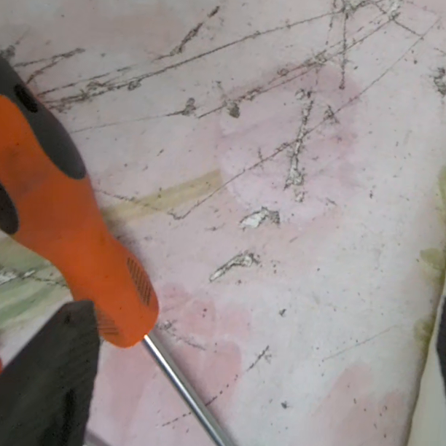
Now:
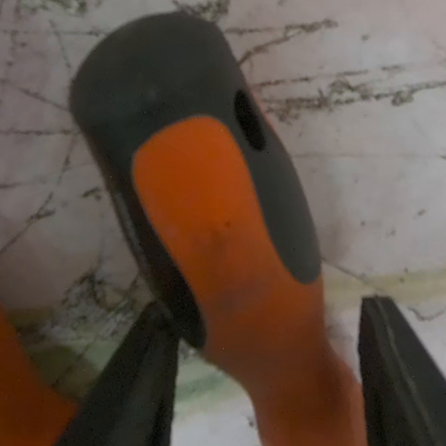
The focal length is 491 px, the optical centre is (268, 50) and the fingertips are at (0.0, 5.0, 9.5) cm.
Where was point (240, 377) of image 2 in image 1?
[45, 244]
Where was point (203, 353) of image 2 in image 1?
[18, 237]
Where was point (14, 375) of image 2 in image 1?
out of view
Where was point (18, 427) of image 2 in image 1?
out of view
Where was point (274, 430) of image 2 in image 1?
[84, 289]
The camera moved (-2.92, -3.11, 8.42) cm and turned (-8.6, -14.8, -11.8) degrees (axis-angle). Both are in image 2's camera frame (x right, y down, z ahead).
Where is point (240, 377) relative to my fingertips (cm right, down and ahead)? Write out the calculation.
Same point in image 1: (45, 244)
Lens distortion: small
With the camera's turn undone = (45, 244) rotated by (8.6, 14.8, 11.8) degrees = (167, 120)
Disparity in y = 120 - 377 = -257 px
Pixels from centre = 120 - 50 = 70 px
Depth = (focal length * move down - pixels from centre * move ahead) / disparity = (491 * (-3.11) - 70 * 8.42) / (-257) = (-1527.01 - 589.4) / (-257) = -2116.41 / (-257) = 8.2 cm
Right of the camera ~ -0.5 cm
Down from the camera ~ 5.1 cm
From the fingertips = (right, down, depth) - fingertips = (-0.5, 5.1, 8.2) - (0.0, 5.0, 9.5) = (-0.5, 0.1, -1.3) cm
Is that point where the fingertips would close? yes
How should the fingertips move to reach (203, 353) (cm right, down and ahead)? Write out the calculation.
Same point in image 1: (18, 237)
Lens distortion: small
With the camera's turn undone = (18, 237) rotated by (8.6, 14.8, 11.8) degrees = (146, 108)
Disparity in y = 108 - 353 = -245 px
Pixels from centre = 108 - 50 = 58 px
Depth = (focal length * move down - pixels from centre * move ahead) / disparity = (491 * (-3.11) - 58 * 8.42) / (-245) = (-1527.01 - 488.36) / (-245) = -2015.37 / (-245) = 8.2 cm
Right of the camera ~ -1.1 cm
Down from the camera ~ 4.8 cm
From the fingertips = (right, down, depth) - fingertips = (-1.1, 4.8, 8.2) - (0.0, 5.0, 9.5) = (-1.1, -0.2, -1.3) cm
Is that point where the fingertips would close? yes
